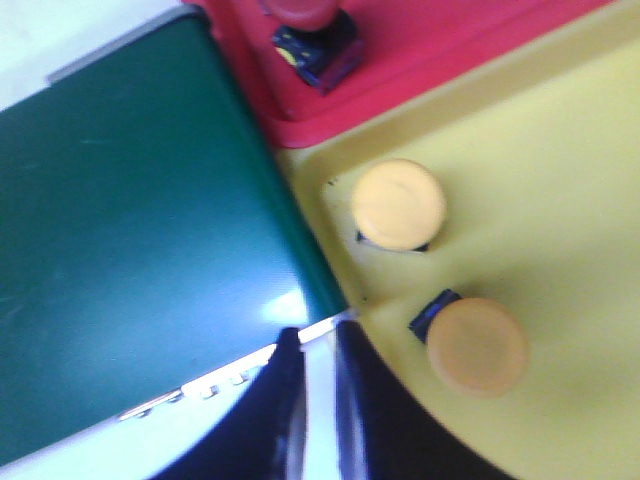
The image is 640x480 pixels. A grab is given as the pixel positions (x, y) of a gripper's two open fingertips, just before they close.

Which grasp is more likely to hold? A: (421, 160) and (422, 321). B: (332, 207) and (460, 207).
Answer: B

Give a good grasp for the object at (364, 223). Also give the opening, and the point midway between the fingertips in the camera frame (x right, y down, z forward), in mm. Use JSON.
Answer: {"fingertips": [[332, 198], [461, 231]], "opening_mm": 61, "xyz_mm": [37, -6, 229]}

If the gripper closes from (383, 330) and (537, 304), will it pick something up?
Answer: Yes

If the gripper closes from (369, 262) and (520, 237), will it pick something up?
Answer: No

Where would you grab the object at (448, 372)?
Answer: [[429, 397], [501, 281]]

